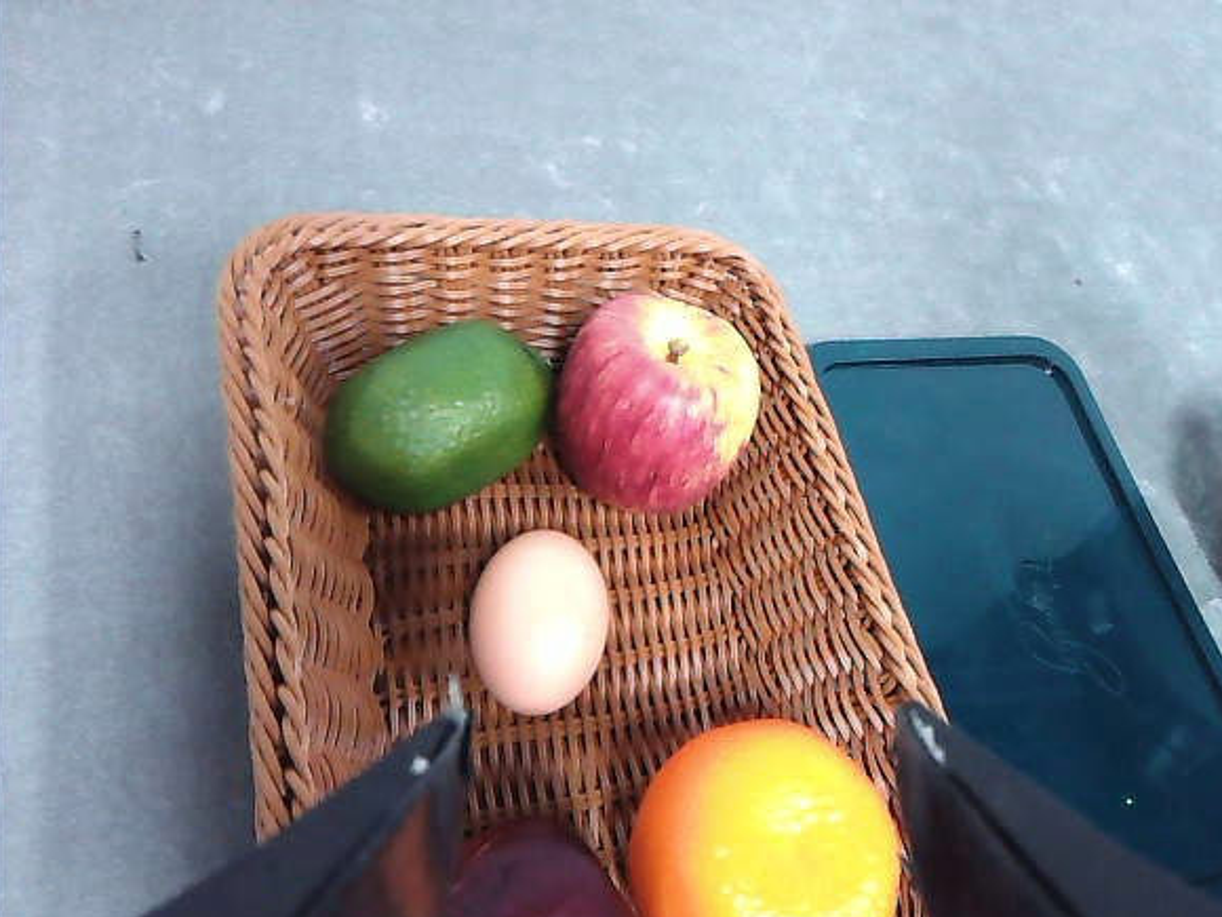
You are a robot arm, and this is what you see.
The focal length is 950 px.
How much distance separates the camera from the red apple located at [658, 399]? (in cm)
About 31.2 centimetres
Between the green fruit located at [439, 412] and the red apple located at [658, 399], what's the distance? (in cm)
About 7.0 centimetres
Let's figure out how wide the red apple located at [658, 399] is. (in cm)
About 6.9 centimetres
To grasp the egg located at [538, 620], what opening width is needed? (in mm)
About 43 millimetres
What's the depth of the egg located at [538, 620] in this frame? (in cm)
About 29.4 centimetres
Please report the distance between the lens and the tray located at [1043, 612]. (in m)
About 0.416 metres
